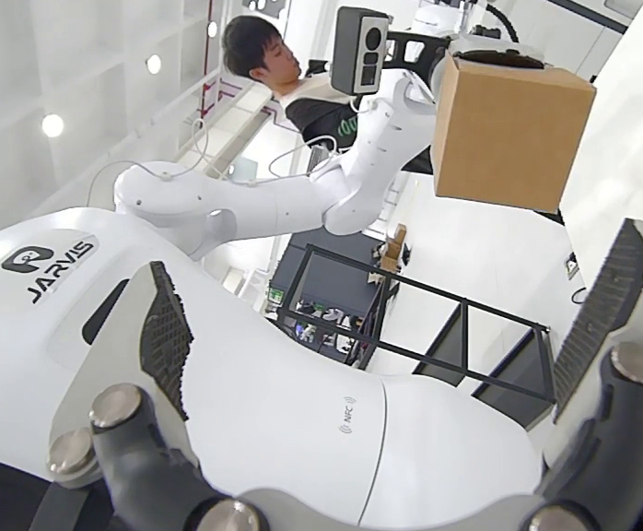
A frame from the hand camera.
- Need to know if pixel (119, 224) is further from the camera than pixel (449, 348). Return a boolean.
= false
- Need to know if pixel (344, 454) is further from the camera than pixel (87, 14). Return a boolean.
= false
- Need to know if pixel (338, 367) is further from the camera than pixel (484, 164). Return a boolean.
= true
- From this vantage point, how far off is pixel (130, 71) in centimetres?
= 558.9
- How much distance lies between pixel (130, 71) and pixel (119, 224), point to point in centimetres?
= 601.8
